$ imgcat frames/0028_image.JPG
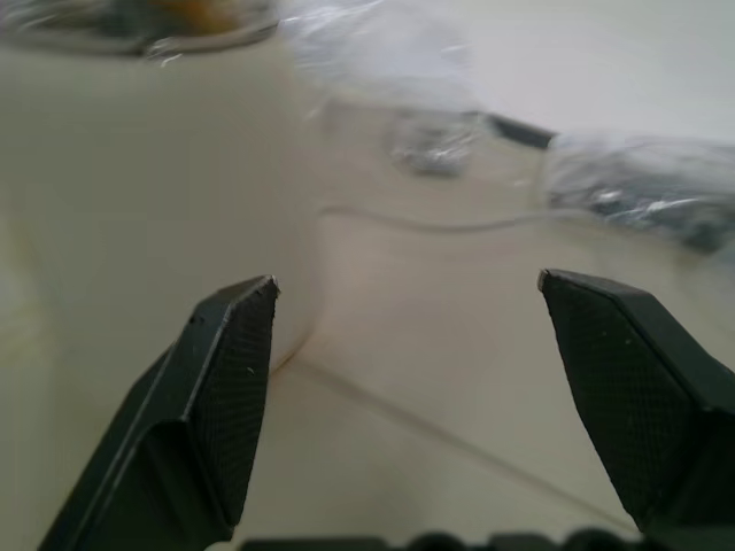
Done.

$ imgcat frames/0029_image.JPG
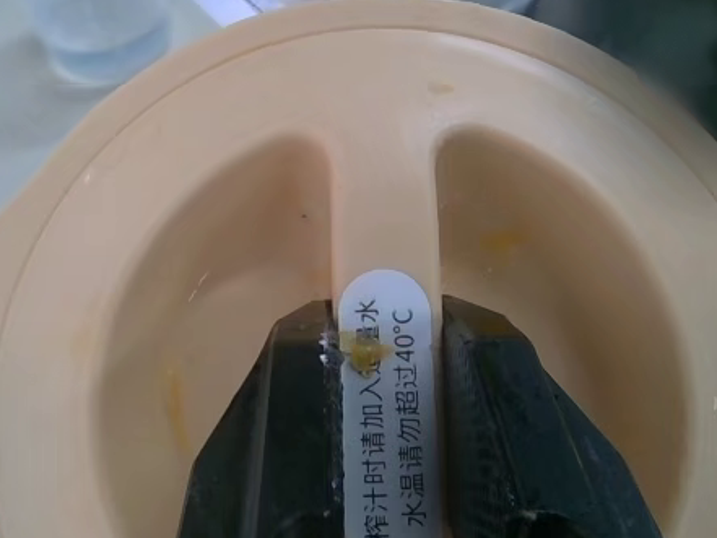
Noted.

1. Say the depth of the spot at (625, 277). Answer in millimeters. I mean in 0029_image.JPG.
About 106 mm.
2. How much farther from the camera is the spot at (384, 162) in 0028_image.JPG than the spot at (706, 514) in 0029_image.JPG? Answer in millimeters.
343 mm.
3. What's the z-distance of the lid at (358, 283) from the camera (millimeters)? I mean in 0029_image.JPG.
About 91 mm.
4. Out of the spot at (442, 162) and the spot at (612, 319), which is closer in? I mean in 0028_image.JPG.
The spot at (612, 319).
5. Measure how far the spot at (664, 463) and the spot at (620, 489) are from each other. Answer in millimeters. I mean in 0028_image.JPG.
About 14 mm.
